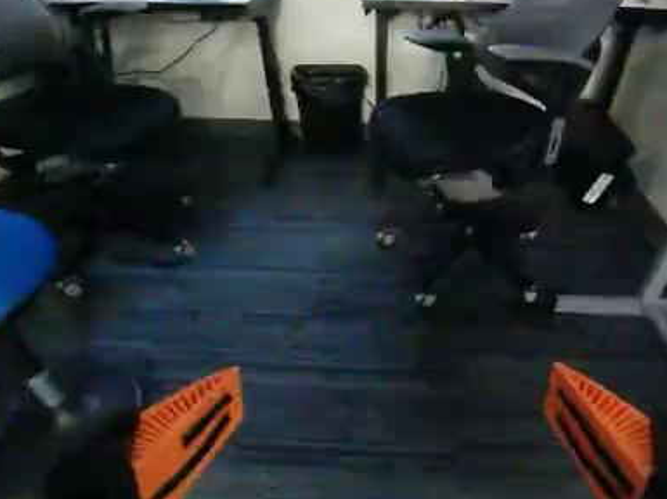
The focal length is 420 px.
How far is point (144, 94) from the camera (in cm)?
141.3
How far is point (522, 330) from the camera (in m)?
1.330
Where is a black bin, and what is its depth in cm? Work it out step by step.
Position in the image: (326, 90)
Edges: (300, 109), (361, 109)
Size in the image = 361 − 300 = 61 px
Actual size ≈ 31.7 cm
Depth = focal length × actual size / size in the image = 420 × 31.7 / 61 = 218.3 cm
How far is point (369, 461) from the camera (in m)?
1.009
